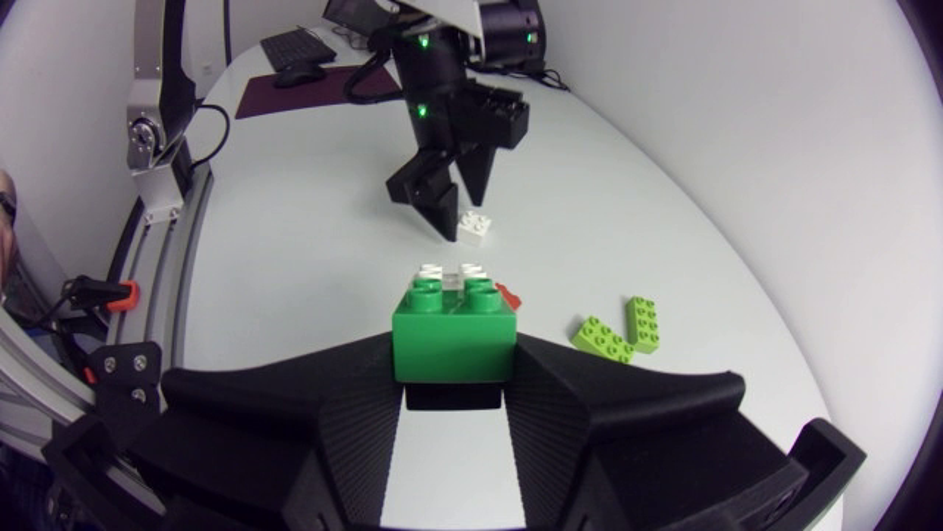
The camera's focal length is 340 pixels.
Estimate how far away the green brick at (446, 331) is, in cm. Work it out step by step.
True span ≈ 3.2 cm
Endpoints: (392, 331), (514, 331)
Apparent span = 514 − 392 = 122 px
Distance from the camera = focal length × true span / apparent span = 340 × 3.2 / 122 = 8.9 cm
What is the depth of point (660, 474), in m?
0.03
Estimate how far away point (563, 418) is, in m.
0.05
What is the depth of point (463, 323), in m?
0.08
